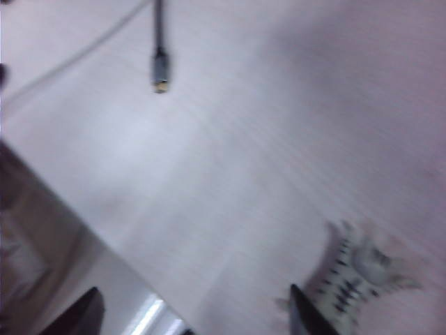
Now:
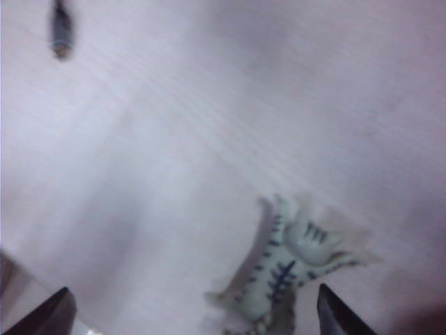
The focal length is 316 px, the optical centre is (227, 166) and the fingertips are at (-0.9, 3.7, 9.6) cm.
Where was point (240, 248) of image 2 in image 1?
[308, 264]
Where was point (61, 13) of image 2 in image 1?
[161, 55]
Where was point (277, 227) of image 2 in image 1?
[345, 249]
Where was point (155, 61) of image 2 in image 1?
[240, 99]
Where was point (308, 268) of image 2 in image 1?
[372, 287]
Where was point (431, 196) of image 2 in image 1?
out of view
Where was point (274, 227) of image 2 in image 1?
[342, 249]
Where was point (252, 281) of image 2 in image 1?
[321, 293]
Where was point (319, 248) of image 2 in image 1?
[382, 271]
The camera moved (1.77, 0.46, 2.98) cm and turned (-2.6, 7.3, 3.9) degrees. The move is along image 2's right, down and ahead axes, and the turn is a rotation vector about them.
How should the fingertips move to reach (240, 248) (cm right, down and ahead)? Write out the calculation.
Match in image 1: (308, 264)
Lens distortion: small
Corrected for the turn = (308, 264) rotated by (2.6, -7.3, -3.9) degrees = (271, 242)
Disparity in x = 271 - 240 = 31 px
Pixels from centre = 271 - 227 = 44 px
Depth = (focal length × move right - pixels from centre × move ahead) / disparity = (316 × 1.77 - 44 × 2.98) / 31 = (559.32 - 131.12) / 31 = 428.2 / 31 = 13.8 cm
Right of the camera = (x - centre x) × depth / focal length = (240 - 227) × 13.8 / 316 = 0.6 cm
Down from the camera = (y - centre y) × depth / focal length = (248 - 166) × 13.8 / 316 = 3.6 cm
From the fingertips = (right, down, depth) - fingertips = (0.6, 3.6, 13.8) - (-0.9, 3.7, 9.6) = (1.5, -0.1, 4.2) cm
Between the fingers? no
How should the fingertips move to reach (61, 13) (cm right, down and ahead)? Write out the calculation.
Match in image 1: (161, 55)
Lens distortion: small
Corrected for the turn = (161, 55) rotated by (2.6, -7.3, -3.9) degrees = (108, 41)
Disparity in x = 108 - 61 = 47 px
Pixels from centre = 108 - 227 = -119 px
Depth = (focal length × move right - pixels from centre × move ahead) / disparity = (316 × 1.77 - (-119) × 2.98) / 47 = (559.32 - (-354.62)) / 47 = 913.94 / 47 = 19.4 cm
Right of the camera = (x - centre x) × depth / focal length = (61 - 227) × 19.4 / 316 = -10.2 cm
Down from the camera = (y - centre y) × depth / focal length = (13 - 166) × 19.4 / 316 = -9.4 cm
From the fingertips = (right, down, depth) - fingertips = (-10.2, -9.4, 19.4) - (-0.9, 3.7, 9.6) = (-9.3, -13.1, 9.8) cm
Between the fingers? no
